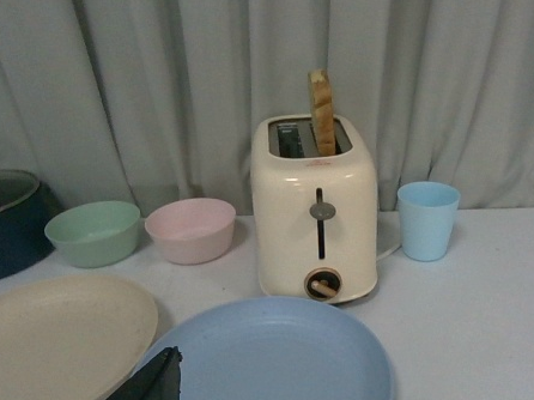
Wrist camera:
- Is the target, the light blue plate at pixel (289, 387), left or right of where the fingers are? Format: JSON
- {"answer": "left"}
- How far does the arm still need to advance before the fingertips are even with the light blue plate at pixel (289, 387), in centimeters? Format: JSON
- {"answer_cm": 23.3}
